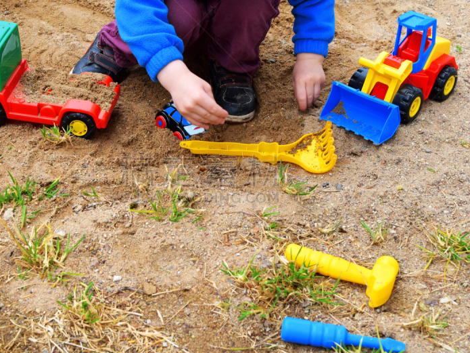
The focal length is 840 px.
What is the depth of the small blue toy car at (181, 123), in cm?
142.4
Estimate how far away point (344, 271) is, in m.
1.185
